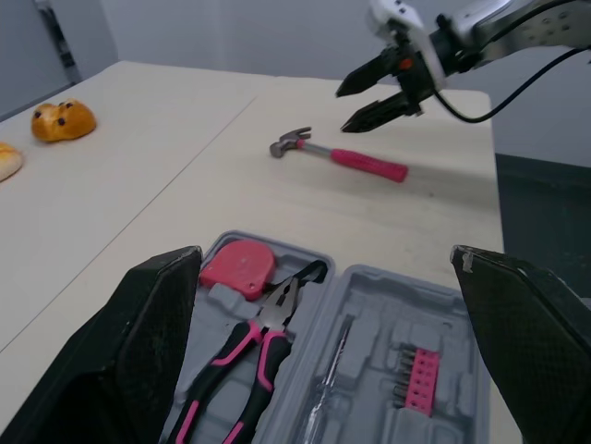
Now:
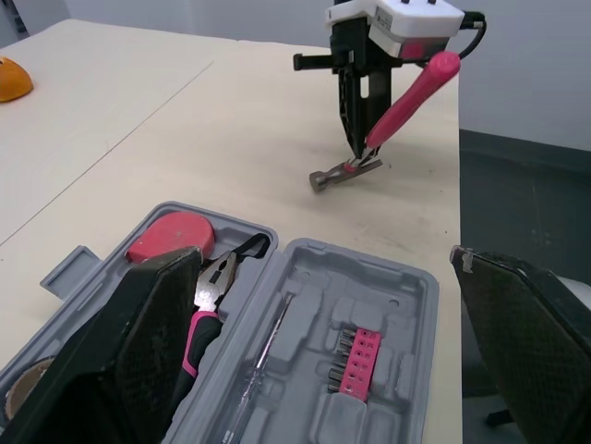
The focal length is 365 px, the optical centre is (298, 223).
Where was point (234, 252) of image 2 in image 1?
[295, 278]
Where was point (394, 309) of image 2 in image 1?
[448, 331]
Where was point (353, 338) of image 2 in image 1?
[413, 357]
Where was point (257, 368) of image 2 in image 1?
[326, 385]
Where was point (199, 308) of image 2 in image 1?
[268, 329]
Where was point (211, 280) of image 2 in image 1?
[278, 303]
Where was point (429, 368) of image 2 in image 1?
[488, 387]
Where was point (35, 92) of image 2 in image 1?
[98, 130]
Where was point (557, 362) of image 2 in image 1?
on the gripper
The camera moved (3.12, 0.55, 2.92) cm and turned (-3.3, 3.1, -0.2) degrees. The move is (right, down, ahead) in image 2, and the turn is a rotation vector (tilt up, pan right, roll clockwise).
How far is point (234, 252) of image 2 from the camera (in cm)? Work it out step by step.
Match in image 1: (295, 278)
Lens distortion: small
Corrected for the turn = (295, 278) rotated by (3.3, -3.1, 0.2) degrees = (275, 257)
Parallax in x = 275 - 234 = 41 px
Pixels from centre = 275 - 298 = -23 px
Depth = (focal length · move right - pixels from centre · move ahead) / parallax = (365 · 3.12 - (-23) · 2.92) / 41 = (1138.8 - (-67.16)) / 41 = 1205.96 / 41 = 29.4 cm
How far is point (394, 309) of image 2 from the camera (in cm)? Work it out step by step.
Match in image 1: (448, 331)
Lens distortion: small
Corrected for the turn = (448, 331) rotated by (3.3, -3.1, 0.2) degrees = (423, 307)
Parallax in x = 423 - 394 = 29 px
Pixels from centre = 423 - 298 = 125 px
Depth = (focal length · move right - pixels from centre · move ahead) / parallax = (365 · 3.12 - 125 · 2.92) / 29 = (1138.8 - 365) / 29 = 773.8 / 29 = 26.7 cm
